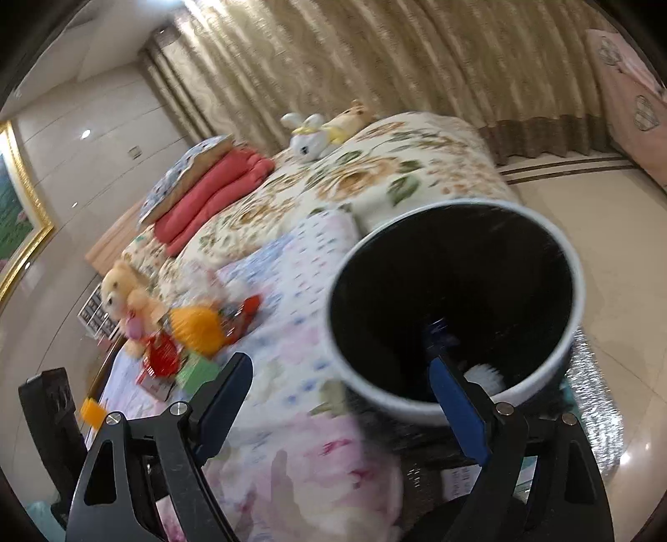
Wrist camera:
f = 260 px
If you measured from the camera, would the surface at x=185, y=169 or the surface at x=394, y=113 be closer? Answer: The surface at x=185, y=169
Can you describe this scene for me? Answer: This looks like a bedroom with a flower-patterned bed, patterned curtains and a shiny tiled floor. A large black container with a pale rim stands in front, next to a surface with a floral cover and a pile of colorful items. Dark gripper fingers reach in from the bottom of the view, and a gold-framed picture hangs on the left wall.
Please tell me whether the surface at x=348, y=430 or the surface at x=279, y=84 is farther from the camera. Answer: The surface at x=279, y=84
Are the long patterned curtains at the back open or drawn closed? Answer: Drawn closed
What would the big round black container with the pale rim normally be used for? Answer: Holding trash or other items
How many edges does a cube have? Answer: Twelve
In terms of depth, which comes first from the camera: the point at x=436, y=329 or the surface at x=540, y=221? Answer: The surface at x=540, y=221
how far apart the point at x=436, y=329 and the surface at x=267, y=449
Use centimetres. Answer: 21.6 cm
